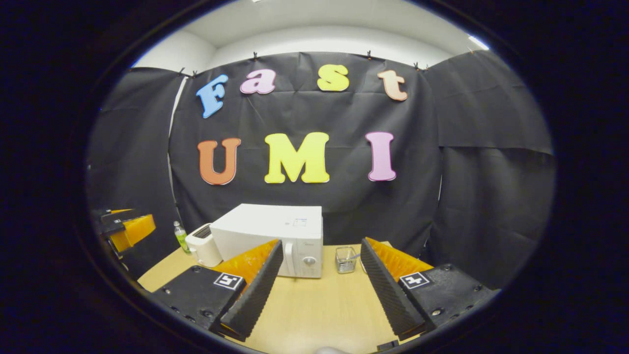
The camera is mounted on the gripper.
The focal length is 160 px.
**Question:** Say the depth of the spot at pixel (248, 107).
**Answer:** 75.4 centimetres

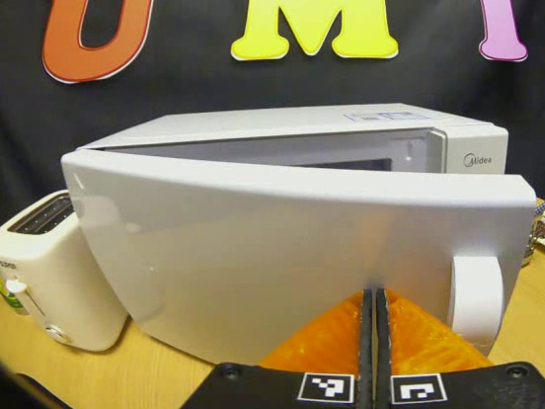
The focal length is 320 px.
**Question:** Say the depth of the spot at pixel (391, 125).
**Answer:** 23.9 centimetres

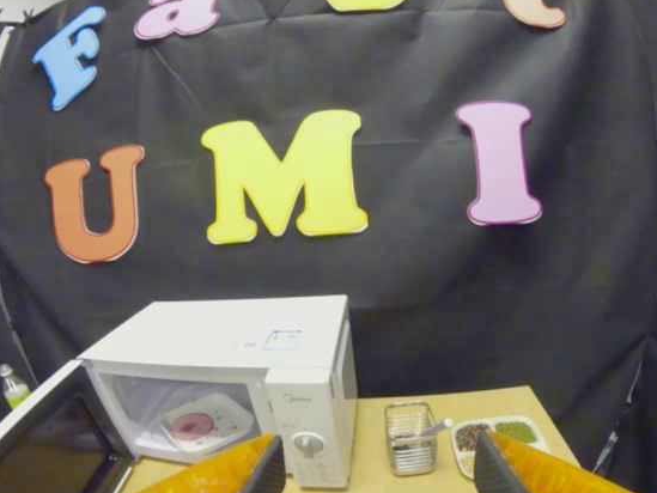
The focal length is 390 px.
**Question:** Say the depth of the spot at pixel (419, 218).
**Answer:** 77.4 centimetres

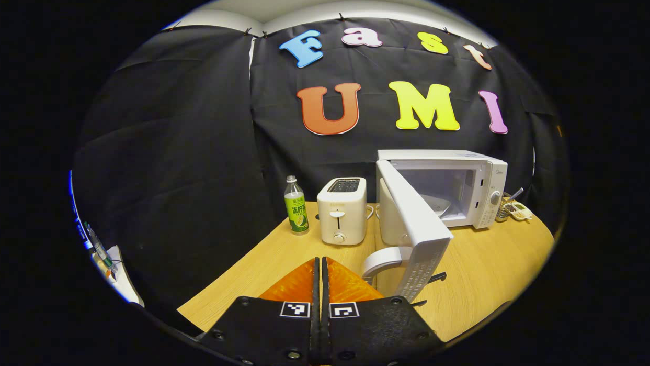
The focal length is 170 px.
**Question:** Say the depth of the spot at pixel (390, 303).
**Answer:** 6.0 centimetres

